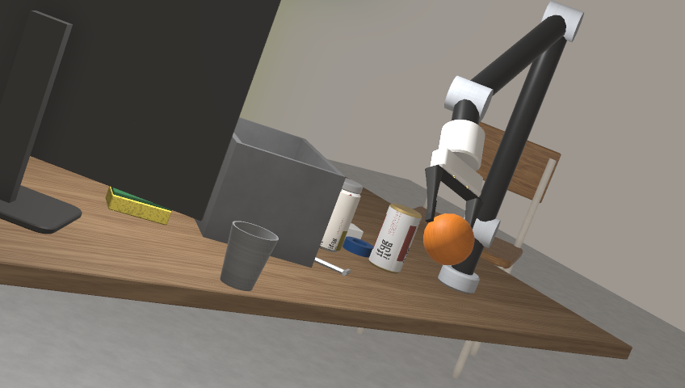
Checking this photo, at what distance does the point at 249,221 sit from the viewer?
5.868 feet

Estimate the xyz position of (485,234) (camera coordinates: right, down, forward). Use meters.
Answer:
(0.280, 0.078, 2.069)

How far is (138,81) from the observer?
1.510 m

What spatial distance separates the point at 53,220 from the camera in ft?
4.990

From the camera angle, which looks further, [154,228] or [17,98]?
[154,228]

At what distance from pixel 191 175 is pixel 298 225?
0.330 meters

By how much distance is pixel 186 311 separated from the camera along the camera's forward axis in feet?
11.127

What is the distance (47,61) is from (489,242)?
0.956 meters

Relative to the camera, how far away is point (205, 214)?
5.917ft

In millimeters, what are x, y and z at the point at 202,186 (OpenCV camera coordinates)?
(-202, -11, 1529)

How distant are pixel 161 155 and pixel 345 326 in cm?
242.0

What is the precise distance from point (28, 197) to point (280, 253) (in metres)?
0.443

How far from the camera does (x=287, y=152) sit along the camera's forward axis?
2077mm

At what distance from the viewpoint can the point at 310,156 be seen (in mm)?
1990

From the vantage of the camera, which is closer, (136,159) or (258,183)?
(136,159)

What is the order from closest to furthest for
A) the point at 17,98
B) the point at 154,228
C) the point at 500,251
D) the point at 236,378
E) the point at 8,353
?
the point at 17,98, the point at 154,228, the point at 8,353, the point at 236,378, the point at 500,251

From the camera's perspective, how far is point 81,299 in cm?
315.2
